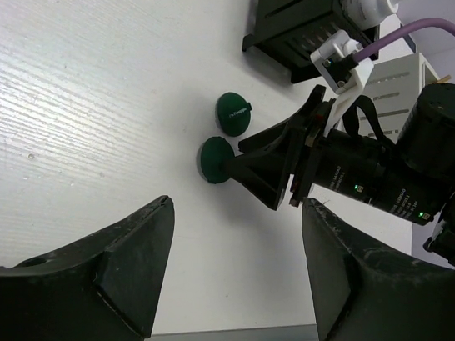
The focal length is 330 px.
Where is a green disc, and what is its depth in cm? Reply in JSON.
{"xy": [217, 151], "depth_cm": 36.6}
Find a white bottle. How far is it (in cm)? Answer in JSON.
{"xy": [368, 5], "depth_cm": 34.6}
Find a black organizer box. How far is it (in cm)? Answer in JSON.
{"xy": [300, 13], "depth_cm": 35.2}
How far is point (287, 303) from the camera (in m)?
0.439
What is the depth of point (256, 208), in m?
0.410
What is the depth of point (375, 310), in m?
0.062
